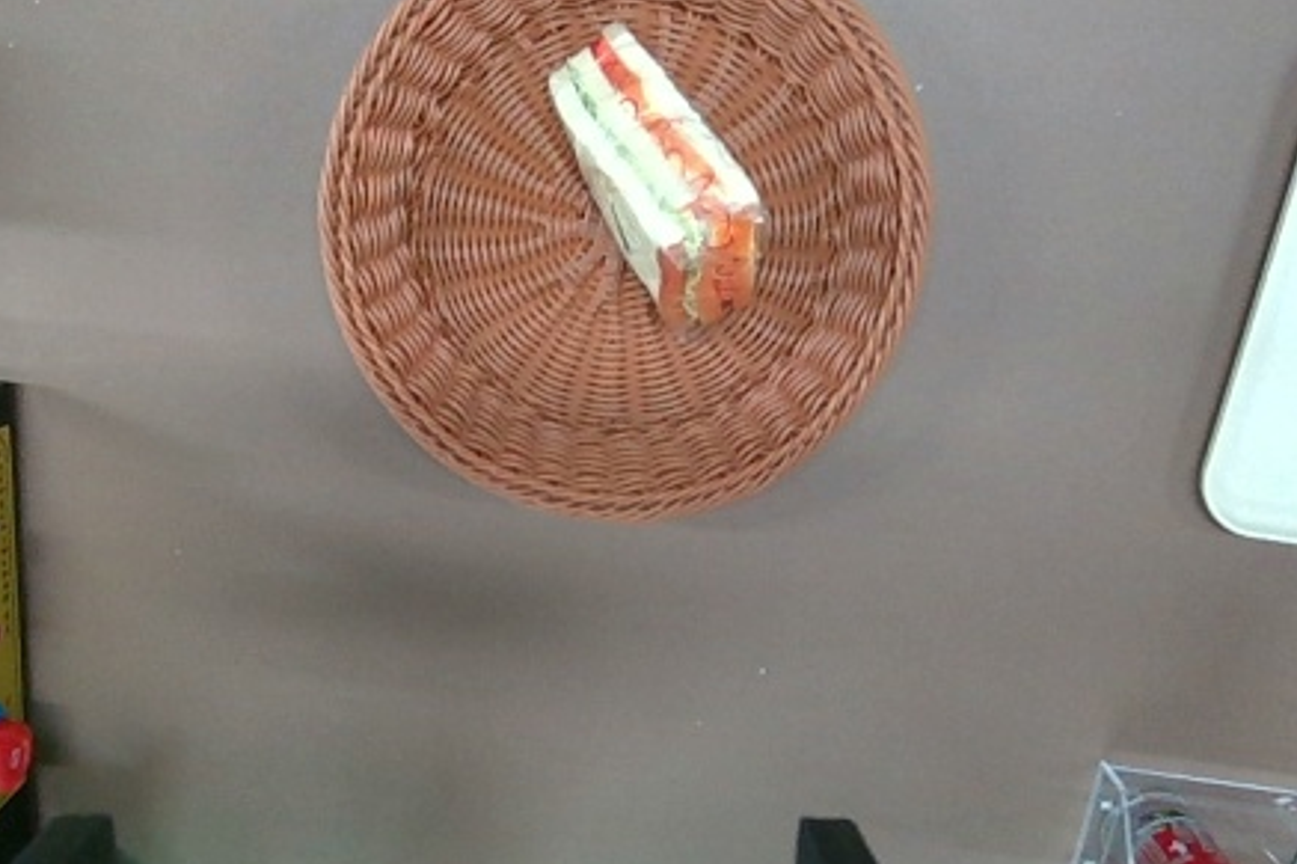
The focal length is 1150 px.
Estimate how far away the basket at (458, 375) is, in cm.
55.1
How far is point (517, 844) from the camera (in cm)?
70.6
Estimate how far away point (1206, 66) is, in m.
0.563
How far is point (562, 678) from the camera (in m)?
0.674
